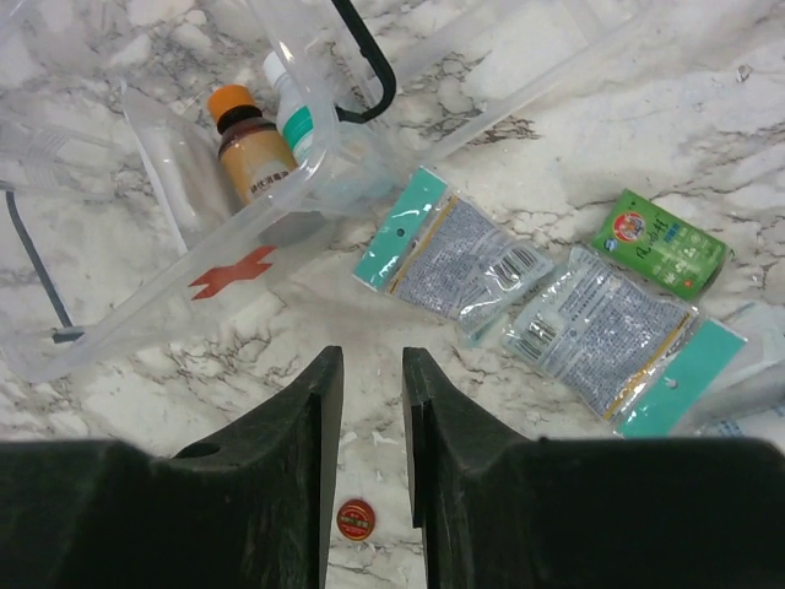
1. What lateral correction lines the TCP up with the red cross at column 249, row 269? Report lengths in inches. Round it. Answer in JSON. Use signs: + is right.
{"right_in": -3}
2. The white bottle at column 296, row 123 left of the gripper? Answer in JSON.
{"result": true}
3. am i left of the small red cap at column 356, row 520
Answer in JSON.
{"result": false}
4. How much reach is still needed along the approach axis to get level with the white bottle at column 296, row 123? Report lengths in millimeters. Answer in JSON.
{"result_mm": 166}
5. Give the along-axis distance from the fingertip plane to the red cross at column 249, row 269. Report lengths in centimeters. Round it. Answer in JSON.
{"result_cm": 11}
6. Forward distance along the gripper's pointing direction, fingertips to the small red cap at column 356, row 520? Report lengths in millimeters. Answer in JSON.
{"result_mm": 8}
